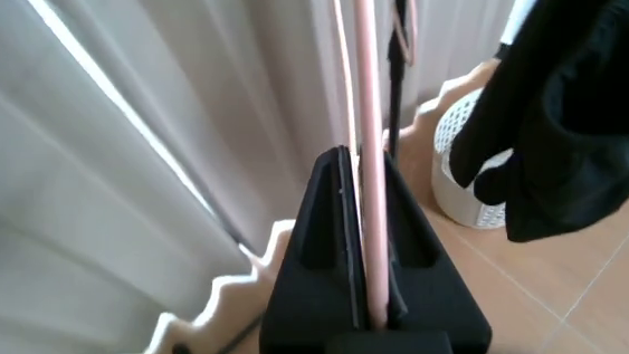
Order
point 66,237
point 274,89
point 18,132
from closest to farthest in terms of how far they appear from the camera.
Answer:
1. point 18,132
2. point 66,237
3. point 274,89

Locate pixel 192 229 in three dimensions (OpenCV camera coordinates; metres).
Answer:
(-0.313, 0.134, 0.951)

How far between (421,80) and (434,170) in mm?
388

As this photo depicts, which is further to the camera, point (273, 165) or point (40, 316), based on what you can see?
point (273, 165)

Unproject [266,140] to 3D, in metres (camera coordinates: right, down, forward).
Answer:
(-0.124, -0.097, 0.955)

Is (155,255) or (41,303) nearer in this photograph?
(41,303)

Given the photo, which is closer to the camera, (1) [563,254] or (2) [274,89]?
(2) [274,89]

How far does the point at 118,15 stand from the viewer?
552mm

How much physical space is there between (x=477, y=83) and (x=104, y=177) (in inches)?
58.14

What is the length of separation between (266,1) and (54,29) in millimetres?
371

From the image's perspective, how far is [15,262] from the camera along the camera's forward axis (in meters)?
0.691

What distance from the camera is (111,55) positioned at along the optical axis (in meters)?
0.573

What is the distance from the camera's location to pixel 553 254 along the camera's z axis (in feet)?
3.772

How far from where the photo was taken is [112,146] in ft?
2.194

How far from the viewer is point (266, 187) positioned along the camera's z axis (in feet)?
3.684

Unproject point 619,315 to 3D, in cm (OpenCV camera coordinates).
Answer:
(88.8, 40.5, 103.1)

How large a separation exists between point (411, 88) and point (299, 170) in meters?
0.530

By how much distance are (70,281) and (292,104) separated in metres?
0.660

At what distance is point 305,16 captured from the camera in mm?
776

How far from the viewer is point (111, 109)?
62.1 centimetres

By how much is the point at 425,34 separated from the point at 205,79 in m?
0.760

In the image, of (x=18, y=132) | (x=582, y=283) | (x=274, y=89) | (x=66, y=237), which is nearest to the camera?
(x=18, y=132)

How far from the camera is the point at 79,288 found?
84.3 cm
